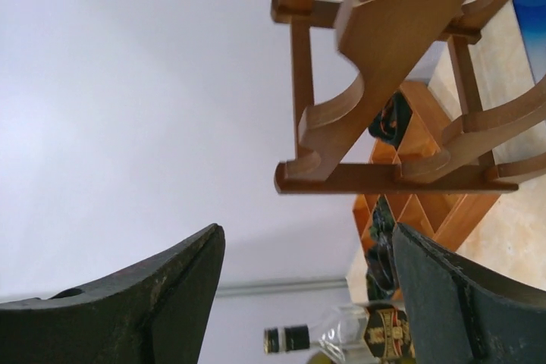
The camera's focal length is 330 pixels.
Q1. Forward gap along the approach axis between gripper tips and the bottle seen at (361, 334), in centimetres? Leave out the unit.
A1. 3.3

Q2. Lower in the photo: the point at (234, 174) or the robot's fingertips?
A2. the robot's fingertips

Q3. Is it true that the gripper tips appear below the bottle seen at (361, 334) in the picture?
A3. no

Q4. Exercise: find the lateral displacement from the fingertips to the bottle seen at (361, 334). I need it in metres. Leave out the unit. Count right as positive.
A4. 0.055

